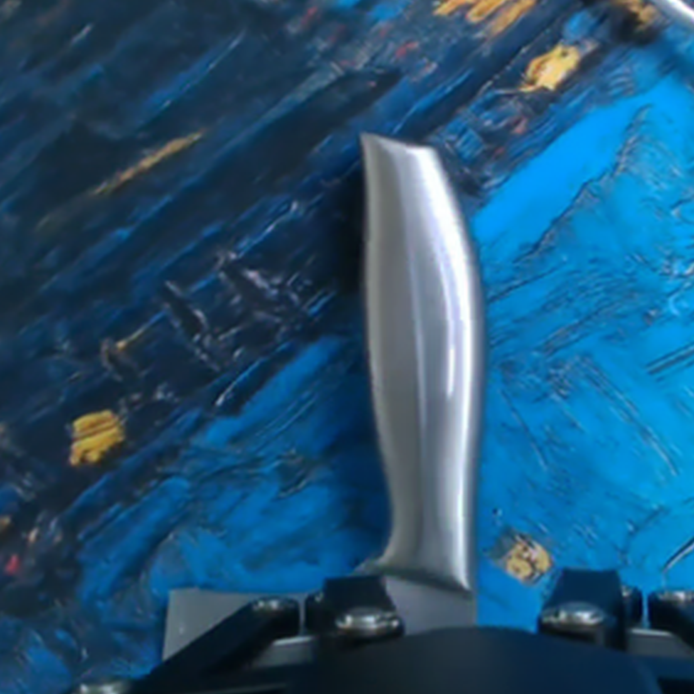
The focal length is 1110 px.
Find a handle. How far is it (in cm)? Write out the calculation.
Location: (424, 353)
Edges: (423, 146), (423, 579)
Span in pixels = 579 − 146 = 433 px
Actual span ≈ 11.1 cm
Depth = focal length × actual span ÷ span in pixels = 1110 × 11.1 ÷ 433 = 28.5 cm
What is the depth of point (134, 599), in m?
0.29
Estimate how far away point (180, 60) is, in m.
0.30
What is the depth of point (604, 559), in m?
0.30
